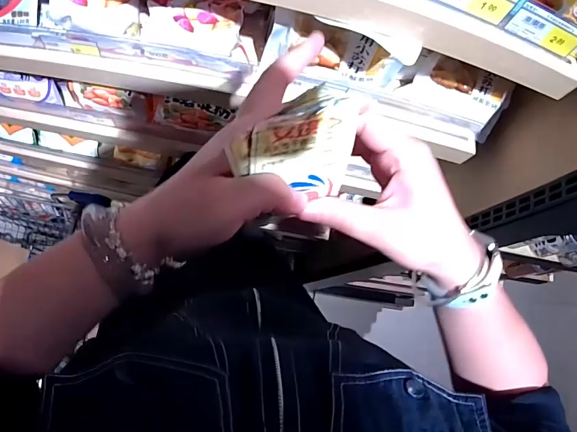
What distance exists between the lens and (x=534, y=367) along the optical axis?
0.30 meters

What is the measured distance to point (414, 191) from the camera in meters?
0.23

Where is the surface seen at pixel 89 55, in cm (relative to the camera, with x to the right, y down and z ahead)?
(-23.6, -18.8, 43.5)

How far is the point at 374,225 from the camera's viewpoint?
0.24m

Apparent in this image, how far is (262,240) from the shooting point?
764mm

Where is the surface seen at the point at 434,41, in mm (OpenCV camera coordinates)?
(126, -148, 323)

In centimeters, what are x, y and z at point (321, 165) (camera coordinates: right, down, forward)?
(1.8, -2.7, 22.6)

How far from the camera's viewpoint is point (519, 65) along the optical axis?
32.3 cm

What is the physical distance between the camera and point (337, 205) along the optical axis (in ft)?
0.80

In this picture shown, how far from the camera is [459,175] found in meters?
0.56

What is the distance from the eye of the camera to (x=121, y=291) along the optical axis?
24.0 cm

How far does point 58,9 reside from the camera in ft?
1.21
